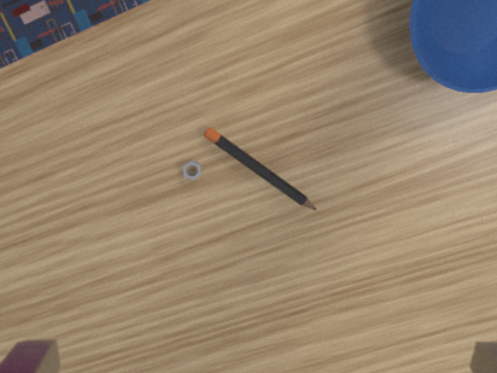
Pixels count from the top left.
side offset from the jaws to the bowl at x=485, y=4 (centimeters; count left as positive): -20.6
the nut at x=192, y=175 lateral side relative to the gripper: left
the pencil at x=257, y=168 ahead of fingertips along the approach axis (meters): 0.301
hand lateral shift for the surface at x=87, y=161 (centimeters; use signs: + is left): 13.0
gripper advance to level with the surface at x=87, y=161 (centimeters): 31.5
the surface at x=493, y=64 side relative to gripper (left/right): right
